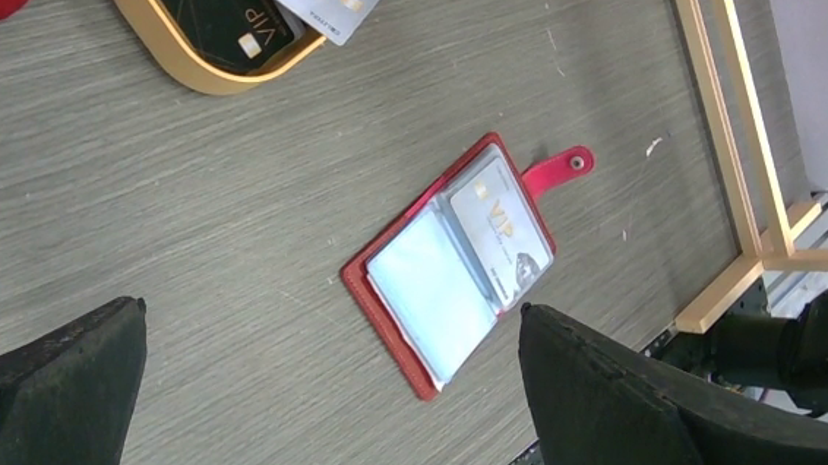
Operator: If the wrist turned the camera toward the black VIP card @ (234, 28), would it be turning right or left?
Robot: left
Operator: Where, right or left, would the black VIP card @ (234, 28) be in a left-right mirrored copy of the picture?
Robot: right
